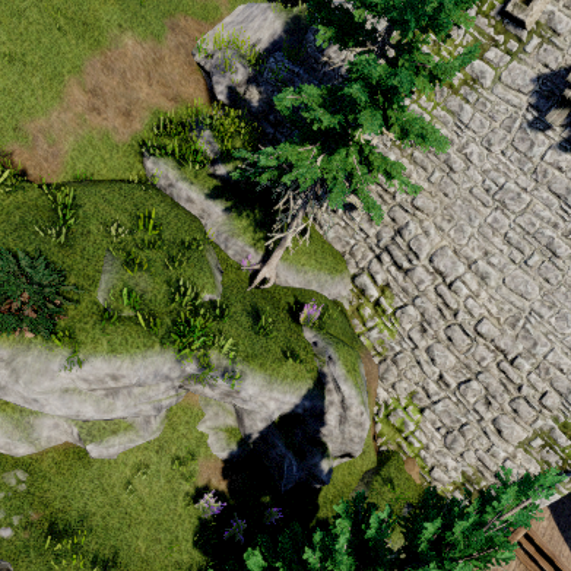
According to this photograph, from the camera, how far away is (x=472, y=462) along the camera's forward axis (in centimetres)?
1308

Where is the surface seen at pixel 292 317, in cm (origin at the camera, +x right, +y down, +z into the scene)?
(19, 95, 1265)

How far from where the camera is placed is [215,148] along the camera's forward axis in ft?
47.9

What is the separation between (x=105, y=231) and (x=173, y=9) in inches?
406

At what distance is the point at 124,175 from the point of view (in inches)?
549

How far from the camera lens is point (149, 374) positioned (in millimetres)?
9380

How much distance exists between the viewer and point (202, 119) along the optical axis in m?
15.2

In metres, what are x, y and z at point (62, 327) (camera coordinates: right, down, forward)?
(-4.44, 0.90, 9.22)

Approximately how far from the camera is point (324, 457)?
37.1ft

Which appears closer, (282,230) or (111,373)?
(111,373)

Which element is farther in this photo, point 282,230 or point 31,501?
point 282,230

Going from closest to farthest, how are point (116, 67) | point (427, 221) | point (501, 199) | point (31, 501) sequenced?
point (31, 501) → point (501, 199) → point (427, 221) → point (116, 67)

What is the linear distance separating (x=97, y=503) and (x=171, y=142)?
411 inches

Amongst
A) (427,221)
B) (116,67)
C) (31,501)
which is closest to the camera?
(31,501)

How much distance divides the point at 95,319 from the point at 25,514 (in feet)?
13.3

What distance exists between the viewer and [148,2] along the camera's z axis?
16815 millimetres

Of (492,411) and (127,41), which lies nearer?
(492,411)

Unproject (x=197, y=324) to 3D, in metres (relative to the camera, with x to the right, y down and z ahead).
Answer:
(-1.86, 0.90, 9.88)

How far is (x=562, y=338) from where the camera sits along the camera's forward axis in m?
11.8

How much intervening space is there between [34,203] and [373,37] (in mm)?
8563

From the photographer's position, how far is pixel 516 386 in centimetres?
1247

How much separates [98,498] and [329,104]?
9.59 m

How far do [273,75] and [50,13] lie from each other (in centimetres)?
639
